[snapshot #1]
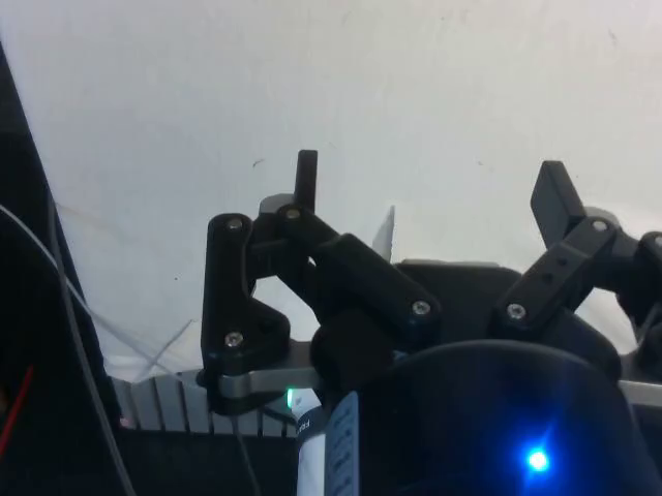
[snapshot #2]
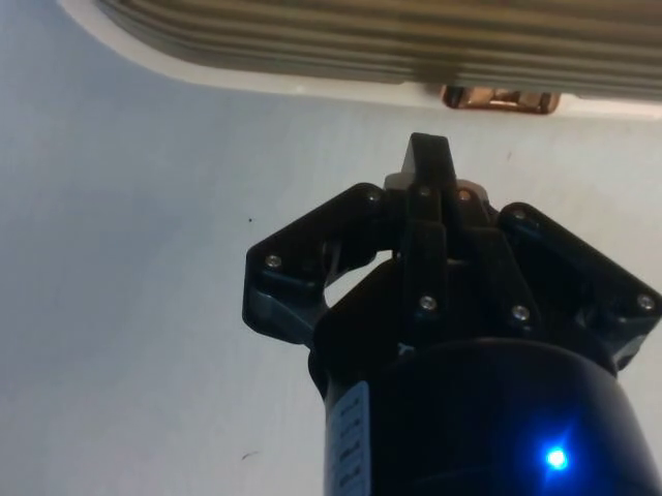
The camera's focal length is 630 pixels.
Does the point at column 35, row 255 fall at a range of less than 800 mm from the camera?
yep
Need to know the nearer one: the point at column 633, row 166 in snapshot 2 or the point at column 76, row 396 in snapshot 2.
point at column 633, row 166 in snapshot 2
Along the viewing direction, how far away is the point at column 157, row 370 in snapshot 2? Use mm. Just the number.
486
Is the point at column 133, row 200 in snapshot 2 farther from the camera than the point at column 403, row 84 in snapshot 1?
nope
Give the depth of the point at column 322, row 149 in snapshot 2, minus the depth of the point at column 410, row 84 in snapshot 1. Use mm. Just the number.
-174
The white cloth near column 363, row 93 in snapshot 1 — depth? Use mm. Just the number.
589
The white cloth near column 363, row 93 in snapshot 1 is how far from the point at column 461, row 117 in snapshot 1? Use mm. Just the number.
97
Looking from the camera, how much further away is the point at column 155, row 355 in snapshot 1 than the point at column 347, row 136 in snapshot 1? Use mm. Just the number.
256
